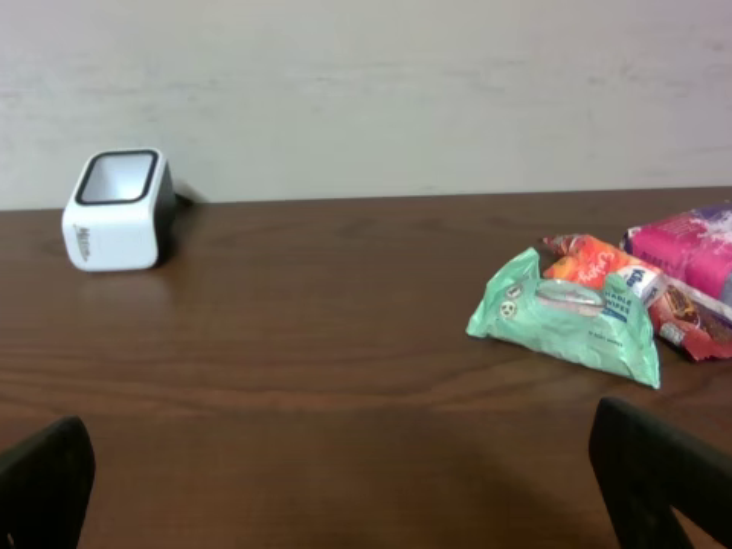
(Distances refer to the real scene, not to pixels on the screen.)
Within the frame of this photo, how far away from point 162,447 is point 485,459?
19.2 centimetres

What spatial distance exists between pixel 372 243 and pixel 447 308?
0.430 feet

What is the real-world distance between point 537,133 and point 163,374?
18.85 inches

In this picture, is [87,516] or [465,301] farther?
[465,301]

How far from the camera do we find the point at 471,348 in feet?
1.223

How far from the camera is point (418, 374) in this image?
0.348 meters

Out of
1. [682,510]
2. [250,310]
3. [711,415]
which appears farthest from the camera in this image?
[250,310]

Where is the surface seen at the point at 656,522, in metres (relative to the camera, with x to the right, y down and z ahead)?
(0.048, 0.041, 0.084)

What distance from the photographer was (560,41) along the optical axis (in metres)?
0.534

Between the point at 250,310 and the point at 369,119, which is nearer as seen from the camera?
the point at 250,310

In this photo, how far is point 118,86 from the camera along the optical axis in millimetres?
531

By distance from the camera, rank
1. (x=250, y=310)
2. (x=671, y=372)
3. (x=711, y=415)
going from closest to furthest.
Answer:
(x=711, y=415)
(x=671, y=372)
(x=250, y=310)

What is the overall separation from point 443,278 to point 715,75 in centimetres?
39.6

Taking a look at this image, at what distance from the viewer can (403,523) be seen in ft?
0.833

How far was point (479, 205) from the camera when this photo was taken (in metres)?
0.595

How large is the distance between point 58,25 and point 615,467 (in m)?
0.624

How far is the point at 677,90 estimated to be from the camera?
569 mm

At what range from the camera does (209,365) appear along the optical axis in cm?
35.6

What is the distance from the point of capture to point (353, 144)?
57.9 centimetres

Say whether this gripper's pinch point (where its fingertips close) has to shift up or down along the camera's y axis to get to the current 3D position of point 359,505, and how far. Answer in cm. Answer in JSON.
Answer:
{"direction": "down", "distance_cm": 8.8}

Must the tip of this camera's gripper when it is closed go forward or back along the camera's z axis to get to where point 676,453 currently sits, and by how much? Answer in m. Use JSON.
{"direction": "back", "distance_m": 0.018}

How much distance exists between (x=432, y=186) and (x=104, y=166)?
1.213ft

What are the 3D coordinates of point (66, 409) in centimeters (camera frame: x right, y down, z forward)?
(-20.2, 9.1, 31.8)

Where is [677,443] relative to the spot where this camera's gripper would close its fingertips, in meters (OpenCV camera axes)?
(0.054, -0.009, -0.017)

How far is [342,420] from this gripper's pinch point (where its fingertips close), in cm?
22.5

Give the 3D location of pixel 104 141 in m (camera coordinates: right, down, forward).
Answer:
(-0.310, -0.158, 0.561)

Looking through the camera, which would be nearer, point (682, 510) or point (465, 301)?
point (682, 510)
